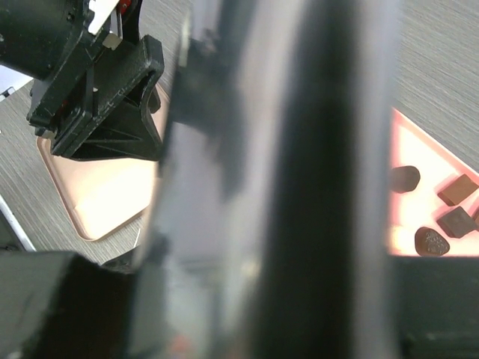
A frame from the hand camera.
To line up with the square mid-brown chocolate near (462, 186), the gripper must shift right.
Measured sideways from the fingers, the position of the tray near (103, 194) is 17.2 centimetres to the left.
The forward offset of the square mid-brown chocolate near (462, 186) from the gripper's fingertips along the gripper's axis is 12.0 centimetres.
